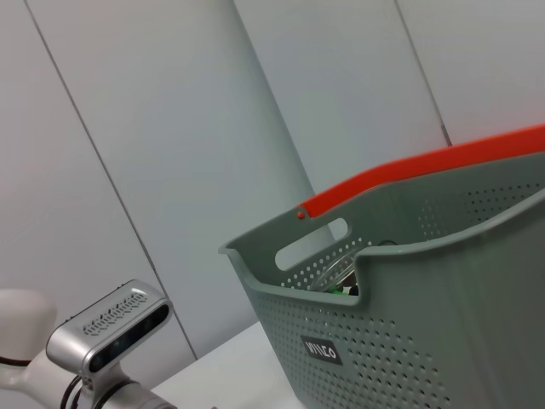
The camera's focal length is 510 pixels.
Which is closer to where the photo was taken from, point (498, 76) or point (178, 147)?
point (498, 76)
Is point (397, 201) at a shallower depth than point (231, 351)?
yep
How far back from the lens is point (252, 172), in m?
0.96 m
Tell me the distance from the camera to point (513, 98). (Unit: m)
0.49 m
